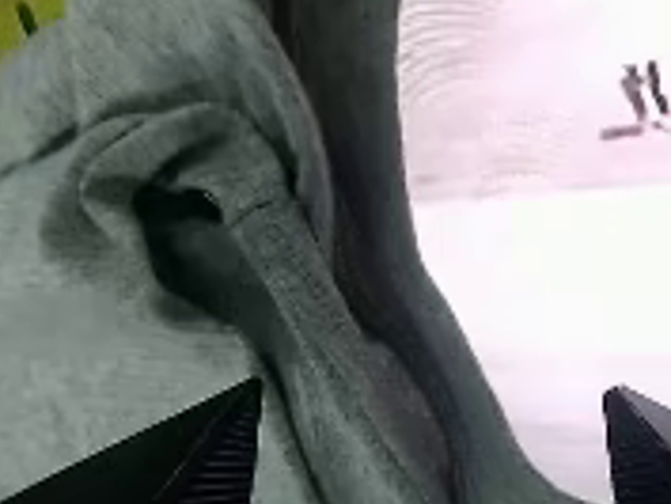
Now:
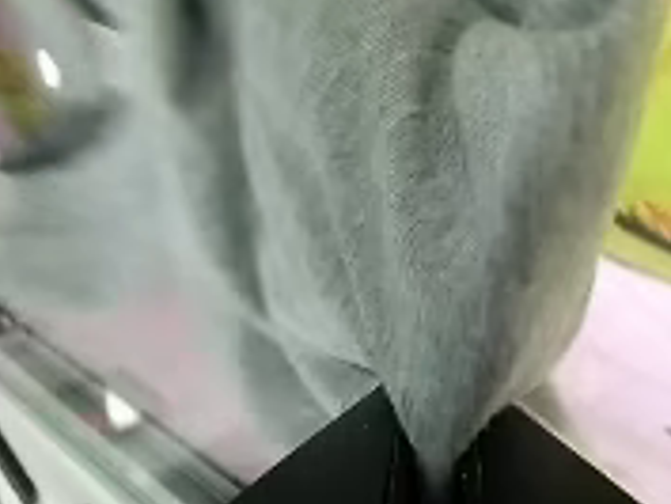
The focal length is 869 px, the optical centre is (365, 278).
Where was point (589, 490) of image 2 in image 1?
on the gripper
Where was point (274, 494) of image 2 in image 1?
on the gripper
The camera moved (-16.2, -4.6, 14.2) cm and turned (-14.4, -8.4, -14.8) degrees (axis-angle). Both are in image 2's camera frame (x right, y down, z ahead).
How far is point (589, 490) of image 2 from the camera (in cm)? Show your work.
Same point in image 1: it moves with the camera, so can't triangulate
Estimated depth ≈ 11.5 cm
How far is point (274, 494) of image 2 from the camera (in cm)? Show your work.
Same point in image 1: it moves with the camera, so can't triangulate
Estimated depth ≈ 11.5 cm
